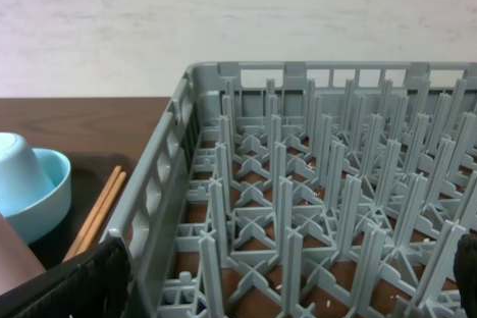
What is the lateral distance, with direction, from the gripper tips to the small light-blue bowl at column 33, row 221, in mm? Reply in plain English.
Should be 220 millimetres to the left.
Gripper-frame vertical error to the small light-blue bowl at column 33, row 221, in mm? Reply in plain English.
The gripper should go 109 millimetres down.
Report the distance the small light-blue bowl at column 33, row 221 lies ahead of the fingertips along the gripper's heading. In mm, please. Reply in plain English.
That'd be 158 millimetres.
